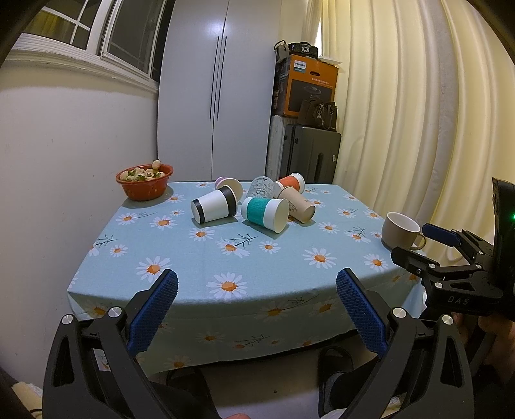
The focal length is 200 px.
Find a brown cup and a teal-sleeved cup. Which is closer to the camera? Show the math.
Brown cup: at (301, 208), depth ≈ 46.4 cm
Teal-sleeved cup: at (267, 213), depth ≈ 40.8 cm
Comparison: 40.8 < 46.4
Closer to the camera: teal-sleeved cup
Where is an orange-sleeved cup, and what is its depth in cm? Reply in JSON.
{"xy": [295, 179], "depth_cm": 59.7}
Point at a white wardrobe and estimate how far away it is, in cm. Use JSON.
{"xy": [219, 58], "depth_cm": 127.4}
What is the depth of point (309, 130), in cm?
125.4
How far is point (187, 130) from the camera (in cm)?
152.3
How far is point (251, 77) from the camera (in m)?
1.42
